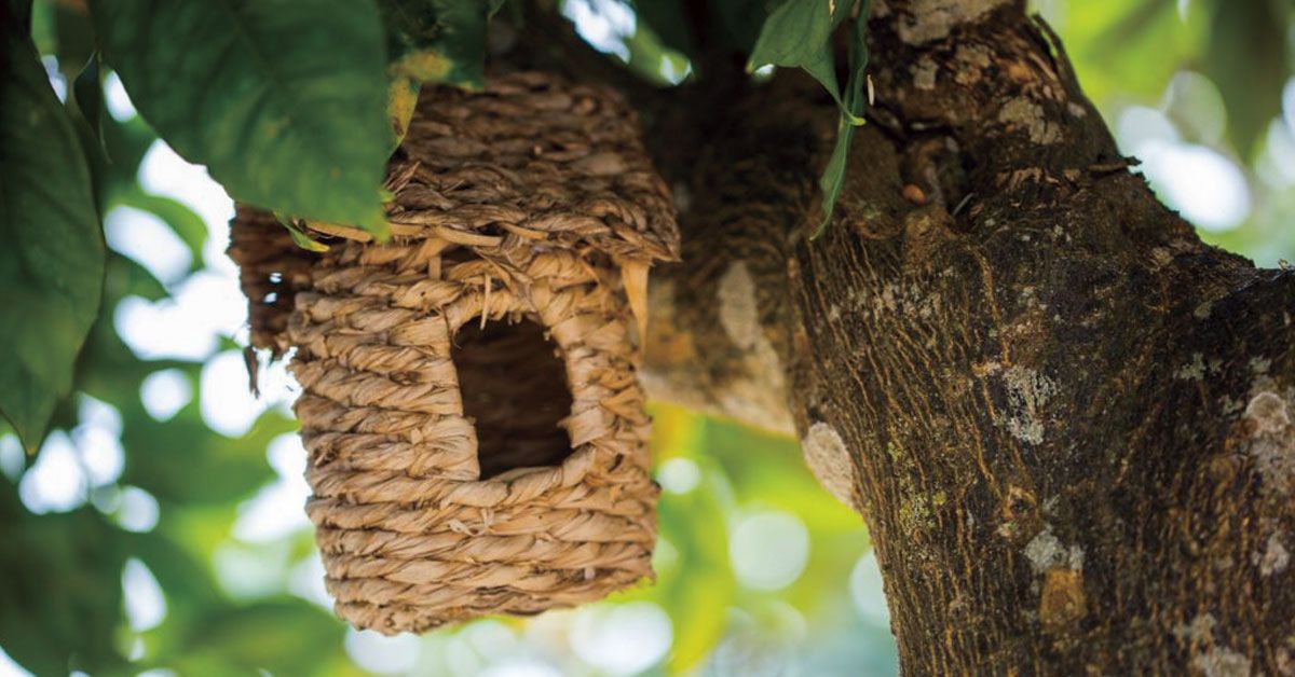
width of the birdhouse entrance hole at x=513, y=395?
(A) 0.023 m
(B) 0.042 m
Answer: (B) 0.042 m
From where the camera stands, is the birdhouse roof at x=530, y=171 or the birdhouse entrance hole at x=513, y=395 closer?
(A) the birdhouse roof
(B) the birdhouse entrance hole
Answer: (A) the birdhouse roof
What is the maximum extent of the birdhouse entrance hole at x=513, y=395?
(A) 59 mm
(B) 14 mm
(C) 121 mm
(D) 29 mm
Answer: (A) 59 mm
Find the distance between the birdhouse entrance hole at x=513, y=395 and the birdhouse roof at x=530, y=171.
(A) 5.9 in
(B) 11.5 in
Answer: (A) 5.9 in
